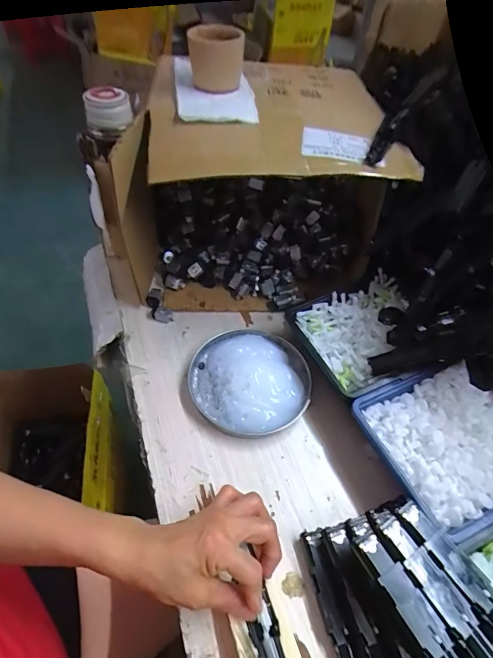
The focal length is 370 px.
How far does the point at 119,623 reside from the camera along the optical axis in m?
0.430

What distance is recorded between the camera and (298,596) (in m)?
0.323

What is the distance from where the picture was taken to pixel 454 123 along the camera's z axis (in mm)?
408

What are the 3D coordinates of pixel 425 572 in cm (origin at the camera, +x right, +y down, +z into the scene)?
(13.4, 18.2, 27.4)

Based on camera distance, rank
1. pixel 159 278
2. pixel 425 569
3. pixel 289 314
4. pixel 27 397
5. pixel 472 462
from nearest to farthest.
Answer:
pixel 425 569, pixel 472 462, pixel 289 314, pixel 159 278, pixel 27 397

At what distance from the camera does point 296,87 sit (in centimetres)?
47.2

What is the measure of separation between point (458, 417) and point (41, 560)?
397 millimetres

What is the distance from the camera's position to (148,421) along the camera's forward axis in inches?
16.40

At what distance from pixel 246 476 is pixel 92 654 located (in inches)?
9.61

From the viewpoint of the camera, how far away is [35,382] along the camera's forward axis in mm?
792

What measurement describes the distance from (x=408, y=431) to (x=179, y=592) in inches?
10.01

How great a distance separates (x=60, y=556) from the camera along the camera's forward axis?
0.286m

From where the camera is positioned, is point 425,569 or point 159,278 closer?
point 425,569

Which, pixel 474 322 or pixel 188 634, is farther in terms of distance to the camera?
pixel 474 322

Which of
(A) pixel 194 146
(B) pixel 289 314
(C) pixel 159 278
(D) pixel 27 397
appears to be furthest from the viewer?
(D) pixel 27 397

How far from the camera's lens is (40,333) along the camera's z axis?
1582mm

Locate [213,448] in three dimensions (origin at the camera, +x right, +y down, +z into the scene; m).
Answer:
(-0.036, 0.131, 0.401)

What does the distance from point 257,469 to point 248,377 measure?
101 millimetres

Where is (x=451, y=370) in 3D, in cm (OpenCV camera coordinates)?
(22.6, 4.6, 40.3)

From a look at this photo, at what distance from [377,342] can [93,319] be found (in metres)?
0.379

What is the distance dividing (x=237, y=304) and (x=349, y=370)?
19.1 centimetres

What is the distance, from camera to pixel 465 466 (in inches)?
13.58

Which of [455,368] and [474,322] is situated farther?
[455,368]
